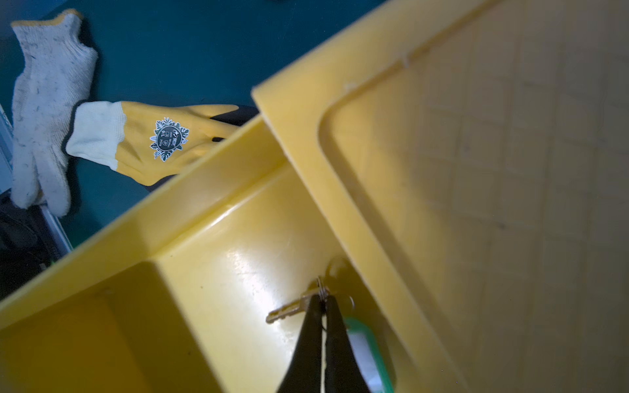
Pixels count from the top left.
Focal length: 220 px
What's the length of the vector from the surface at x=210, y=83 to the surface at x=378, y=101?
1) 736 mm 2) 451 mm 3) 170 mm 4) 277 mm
4

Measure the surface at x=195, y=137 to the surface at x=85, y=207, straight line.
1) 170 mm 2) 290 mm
1

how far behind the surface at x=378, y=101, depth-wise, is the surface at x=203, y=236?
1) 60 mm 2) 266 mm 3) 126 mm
1

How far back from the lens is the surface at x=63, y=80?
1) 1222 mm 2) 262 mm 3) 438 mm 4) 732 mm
2

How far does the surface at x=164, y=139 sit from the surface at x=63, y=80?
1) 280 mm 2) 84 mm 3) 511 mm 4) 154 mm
4

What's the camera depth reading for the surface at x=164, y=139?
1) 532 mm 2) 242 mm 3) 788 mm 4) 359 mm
2

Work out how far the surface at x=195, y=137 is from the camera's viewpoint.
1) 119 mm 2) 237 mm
2

